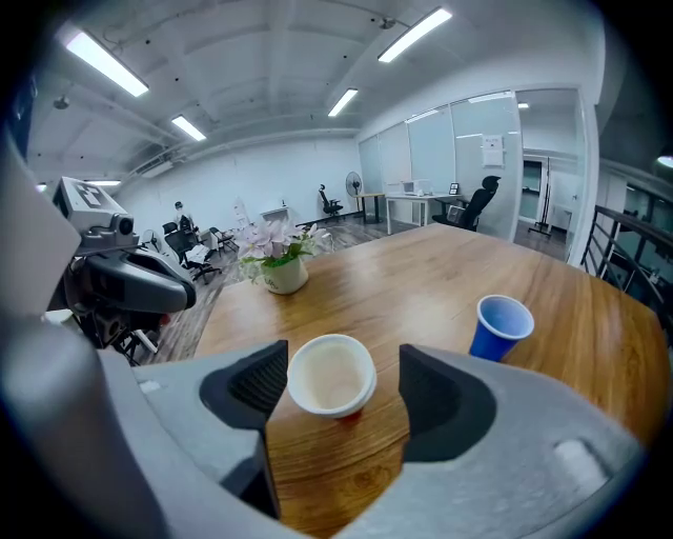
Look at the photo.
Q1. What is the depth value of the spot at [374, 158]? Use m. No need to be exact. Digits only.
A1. 4.07

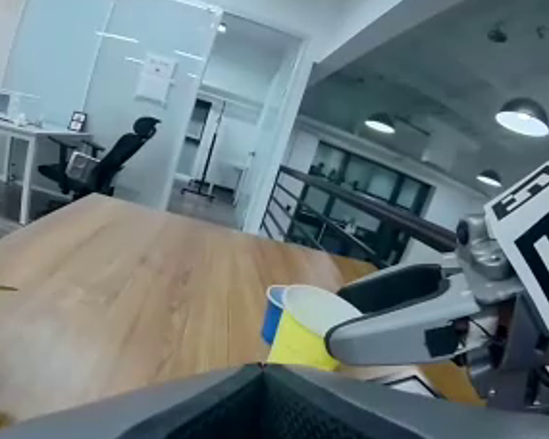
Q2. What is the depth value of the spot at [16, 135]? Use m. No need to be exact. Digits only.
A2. 1.73

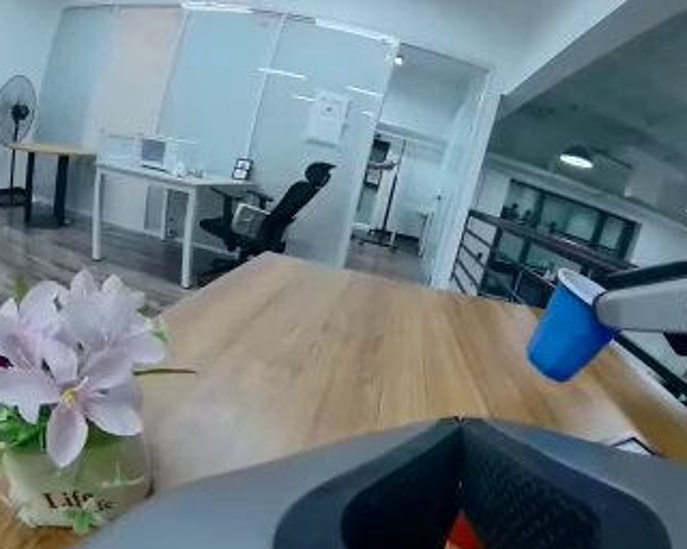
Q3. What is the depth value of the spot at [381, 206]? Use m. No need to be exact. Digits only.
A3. 5.47

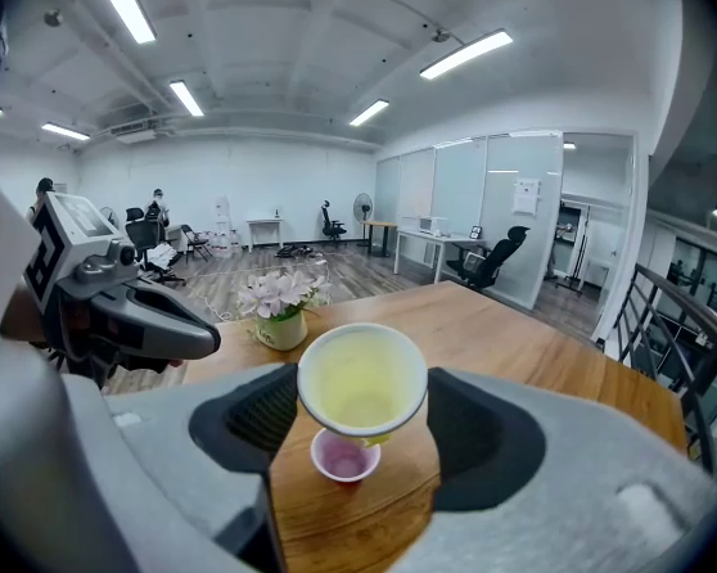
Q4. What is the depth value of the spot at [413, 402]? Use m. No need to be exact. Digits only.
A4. 0.09

